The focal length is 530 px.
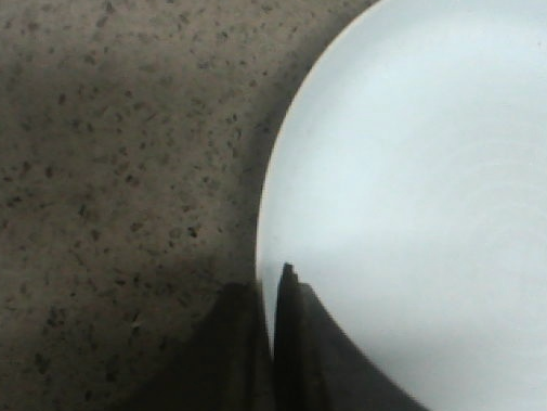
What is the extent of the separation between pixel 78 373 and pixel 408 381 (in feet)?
0.296

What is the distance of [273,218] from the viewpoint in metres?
0.146

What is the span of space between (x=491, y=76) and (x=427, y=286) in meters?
0.074

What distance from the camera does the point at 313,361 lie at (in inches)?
3.41

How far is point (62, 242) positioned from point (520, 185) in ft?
0.462

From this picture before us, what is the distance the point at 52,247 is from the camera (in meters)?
0.128

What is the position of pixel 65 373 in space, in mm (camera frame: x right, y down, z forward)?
(-48, 39, 124)

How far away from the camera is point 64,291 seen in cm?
12.7

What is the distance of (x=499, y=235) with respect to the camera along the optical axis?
6.73 inches

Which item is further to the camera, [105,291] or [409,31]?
[409,31]

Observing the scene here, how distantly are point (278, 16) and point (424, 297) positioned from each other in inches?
3.72

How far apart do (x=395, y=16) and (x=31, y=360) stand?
13.6cm

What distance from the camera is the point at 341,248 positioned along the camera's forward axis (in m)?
0.154

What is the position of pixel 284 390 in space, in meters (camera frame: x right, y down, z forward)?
(0.002, 0.038, 0.110)

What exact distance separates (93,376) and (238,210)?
2.13 inches

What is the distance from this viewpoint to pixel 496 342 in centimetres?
16.5

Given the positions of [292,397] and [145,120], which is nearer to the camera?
[292,397]

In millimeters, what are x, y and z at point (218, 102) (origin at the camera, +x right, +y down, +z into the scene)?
(-15, -29, 148)

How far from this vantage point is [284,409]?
0.109 m

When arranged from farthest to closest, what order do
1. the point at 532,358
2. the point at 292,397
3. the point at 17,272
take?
the point at 532,358 → the point at 17,272 → the point at 292,397

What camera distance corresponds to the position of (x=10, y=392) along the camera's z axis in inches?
4.73

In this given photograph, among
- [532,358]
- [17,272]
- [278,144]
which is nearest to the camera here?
[17,272]
